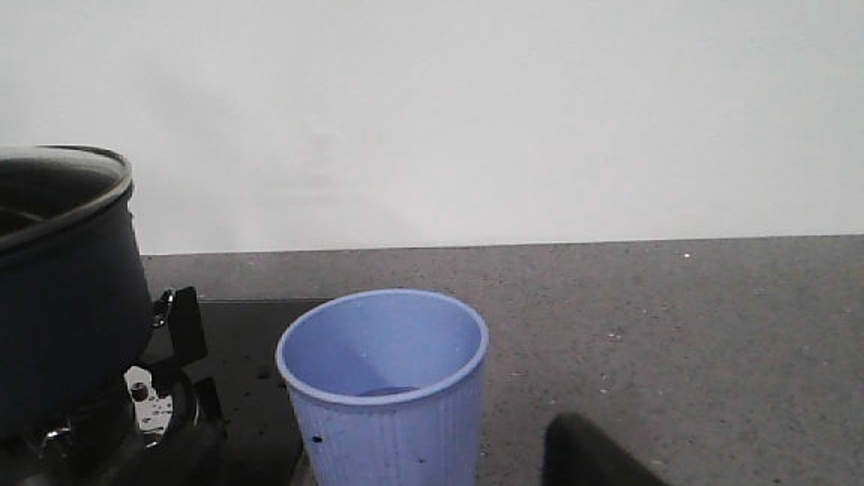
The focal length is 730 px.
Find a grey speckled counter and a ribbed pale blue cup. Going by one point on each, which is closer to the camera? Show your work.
Grey speckled counter: at (684, 333), depth ≈ 46.5 cm
Ribbed pale blue cup: at (387, 438), depth ≈ 25.8 cm
Comparison: 25.8 < 46.5
Closer: ribbed pale blue cup
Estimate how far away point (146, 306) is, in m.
0.378
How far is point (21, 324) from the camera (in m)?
0.300
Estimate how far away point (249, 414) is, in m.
0.420
